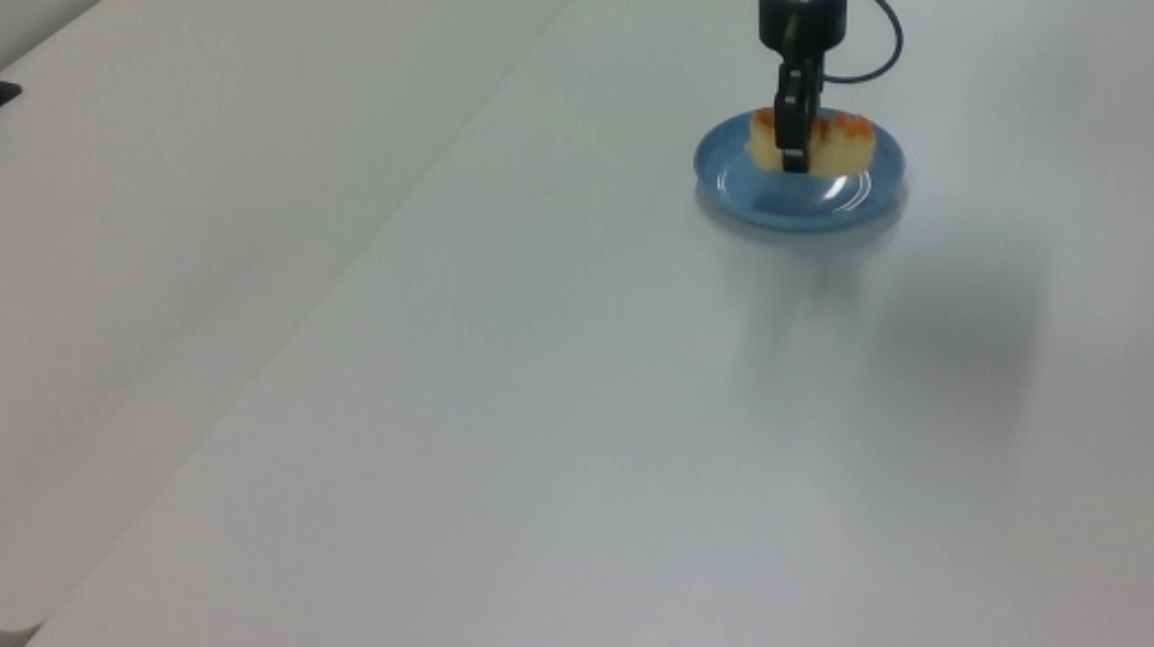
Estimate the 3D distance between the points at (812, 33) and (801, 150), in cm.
11.6
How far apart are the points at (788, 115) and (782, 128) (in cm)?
1.9
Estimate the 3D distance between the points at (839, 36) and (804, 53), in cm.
3.4
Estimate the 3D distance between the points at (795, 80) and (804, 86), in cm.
1.0
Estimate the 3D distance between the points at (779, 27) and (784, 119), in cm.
7.9
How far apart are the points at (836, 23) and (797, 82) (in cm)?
5.9
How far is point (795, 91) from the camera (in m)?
1.139
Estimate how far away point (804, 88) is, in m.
1.151
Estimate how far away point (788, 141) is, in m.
1.171
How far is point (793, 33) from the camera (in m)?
1.126
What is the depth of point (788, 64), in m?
1.143
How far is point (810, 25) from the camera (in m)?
1.118
